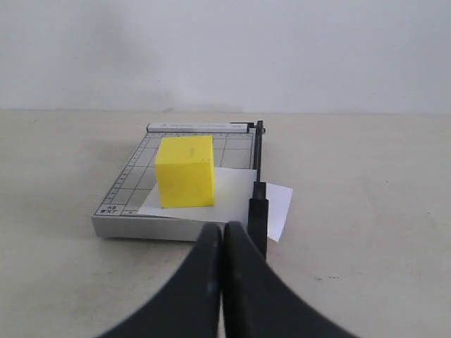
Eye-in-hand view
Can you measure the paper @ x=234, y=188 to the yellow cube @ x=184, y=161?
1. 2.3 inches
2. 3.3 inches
2. 3.3 inches
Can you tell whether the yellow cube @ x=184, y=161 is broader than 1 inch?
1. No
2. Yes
2. Yes
